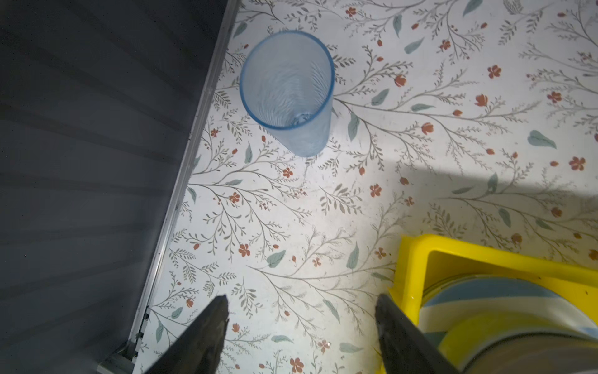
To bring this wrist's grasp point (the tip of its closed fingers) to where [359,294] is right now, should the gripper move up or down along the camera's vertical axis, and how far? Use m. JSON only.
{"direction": "down", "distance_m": 0.084}

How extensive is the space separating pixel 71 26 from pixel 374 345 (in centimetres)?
48.0

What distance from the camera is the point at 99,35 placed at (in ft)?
0.772

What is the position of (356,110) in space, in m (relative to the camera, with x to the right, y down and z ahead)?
(0.083, -0.103, 0.305)

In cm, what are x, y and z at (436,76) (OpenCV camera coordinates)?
(19.0, -14.3, 29.0)

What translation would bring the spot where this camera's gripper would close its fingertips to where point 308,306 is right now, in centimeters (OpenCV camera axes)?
(1.3, 10.5, 19.9)

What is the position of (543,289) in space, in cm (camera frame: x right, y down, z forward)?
(24.3, 9.5, 20.9)

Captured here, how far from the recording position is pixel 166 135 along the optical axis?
1.155 ft

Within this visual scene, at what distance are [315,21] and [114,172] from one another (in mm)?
359

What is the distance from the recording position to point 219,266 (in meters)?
0.321

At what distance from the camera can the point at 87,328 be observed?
0.310 meters

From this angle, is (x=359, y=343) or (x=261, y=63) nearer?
(x=261, y=63)

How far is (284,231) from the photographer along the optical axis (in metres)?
0.308

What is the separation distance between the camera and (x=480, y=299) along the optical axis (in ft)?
0.715

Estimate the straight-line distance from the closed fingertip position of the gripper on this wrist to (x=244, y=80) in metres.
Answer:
0.174

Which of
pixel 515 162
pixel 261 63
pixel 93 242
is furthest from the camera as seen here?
pixel 93 242

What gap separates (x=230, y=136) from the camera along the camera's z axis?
33.6 centimetres

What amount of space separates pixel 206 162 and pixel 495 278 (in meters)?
0.394

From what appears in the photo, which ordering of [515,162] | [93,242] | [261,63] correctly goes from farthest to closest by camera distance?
[93,242]
[515,162]
[261,63]

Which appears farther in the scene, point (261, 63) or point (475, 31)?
point (475, 31)

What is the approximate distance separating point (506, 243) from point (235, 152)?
1.255 feet

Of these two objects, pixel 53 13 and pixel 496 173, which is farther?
pixel 496 173

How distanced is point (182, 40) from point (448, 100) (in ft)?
1.340

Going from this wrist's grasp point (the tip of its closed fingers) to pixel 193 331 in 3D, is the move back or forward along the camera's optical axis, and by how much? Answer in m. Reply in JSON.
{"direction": "back", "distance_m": 0.022}

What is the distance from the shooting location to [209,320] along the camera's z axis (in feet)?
0.255

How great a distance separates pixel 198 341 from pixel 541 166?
0.390m

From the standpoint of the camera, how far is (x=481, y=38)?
28.4 cm
